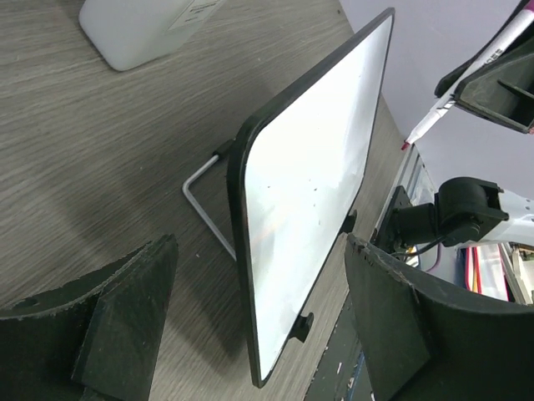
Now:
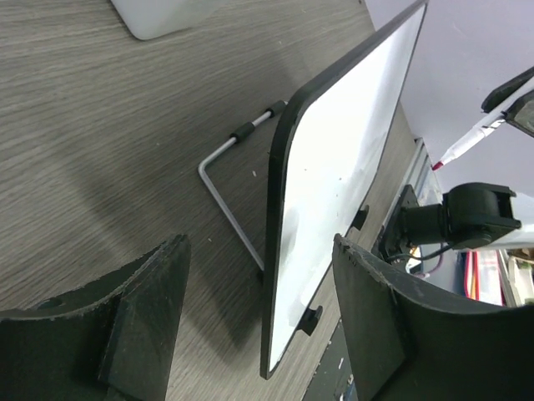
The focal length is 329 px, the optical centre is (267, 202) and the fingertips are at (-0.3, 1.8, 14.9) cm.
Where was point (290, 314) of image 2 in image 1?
[282, 322]
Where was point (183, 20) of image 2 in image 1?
[160, 48]
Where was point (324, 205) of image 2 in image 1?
[299, 216]
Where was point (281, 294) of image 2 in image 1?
[262, 304]
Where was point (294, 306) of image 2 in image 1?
[284, 313]
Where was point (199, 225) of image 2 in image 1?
[187, 243]
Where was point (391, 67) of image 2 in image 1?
[366, 78]
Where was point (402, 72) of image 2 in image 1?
[375, 80]
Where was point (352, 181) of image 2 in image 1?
[341, 186]
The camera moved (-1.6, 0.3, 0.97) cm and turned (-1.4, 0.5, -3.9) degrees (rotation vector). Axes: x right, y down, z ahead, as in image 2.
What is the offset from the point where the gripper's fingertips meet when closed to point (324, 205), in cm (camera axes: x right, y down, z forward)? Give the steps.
Match in image 1: (299, 216)
Lens distortion: small
Without the rotation = (299, 216) rotated by (1.4, -0.5, 3.9) degrees = (295, 210)
Parallax in x = 295 − 324 = -29 px
Pixels from centre = 295 − 267 = 28 px
Depth = (focal length × move right − pixels from centre × move ahead) ÷ parallax = (329 × (-1.6) − 28 × 0.97) ÷ (-29) = (-526.4 − 27.16) ÷ (-29) = -553.56 ÷ (-29) = 19.1 cm
Right of the camera = (x − centre x) × depth ÷ focal length = (324 − 267) × 19.1 ÷ 329 = 3.3 cm
Down from the camera = (y − centre y) × depth ÷ focal length = (205 − 202) × 19.1 ÷ 329 = 0.2 cm
From the fingertips = (right, down, depth) − fingertips = (3.3, 0.2, 19.1) − (-0.3, 1.8, 14.9) = (3.6, -1.6, 4.2) cm
Between the fingers? no
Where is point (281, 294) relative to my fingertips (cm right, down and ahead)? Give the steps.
Match in image 1: (262, 304)
Lens distortion: small
Without the rotation = (262, 304) rotated by (1.4, -0.5, 3.9) degrees = (253, 295)
Parallax in x = 253 − 281 = -28 px
Pixels from centre = 253 − 267 = -14 px
Depth = (focal length × move right − pixels from centre × move ahead) ÷ parallax = (329 × (-1.6) − (-14) × 0.97) ÷ (-28) = (-526.4 − (-13.58)) ÷ (-28) = -512.82 ÷ (-28) = 18.3 cm
Right of the camera = (x − centre x) × depth ÷ focal length = (281 − 267) × 18.3 ÷ 329 = 0.8 cm
Down from the camera = (y − centre y) × depth ÷ focal length = (294 − 202) × 18.3 ÷ 329 = 5.1 cm
From the fingertips = (right, down, depth) − fingertips = (0.8, 5.1, 18.3) − (-0.3, 1.8, 14.9) = (1.1, 3.3, 3.4) cm
Between the fingers? no
